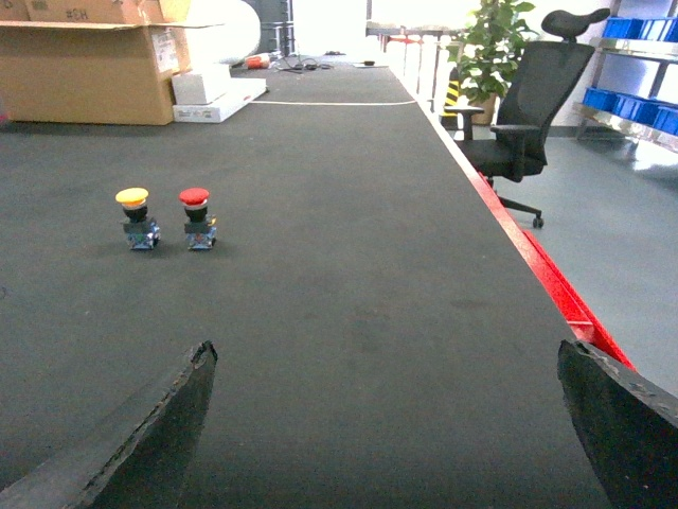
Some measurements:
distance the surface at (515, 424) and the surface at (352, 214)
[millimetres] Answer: 428 millimeters.
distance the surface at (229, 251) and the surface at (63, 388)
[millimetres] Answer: 258 millimeters.
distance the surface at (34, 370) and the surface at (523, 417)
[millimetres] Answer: 439 millimeters.
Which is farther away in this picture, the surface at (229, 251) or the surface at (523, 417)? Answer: The surface at (229, 251).
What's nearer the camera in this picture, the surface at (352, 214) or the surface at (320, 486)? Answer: The surface at (320, 486).
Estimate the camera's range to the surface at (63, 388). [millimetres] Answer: 373 millimeters.
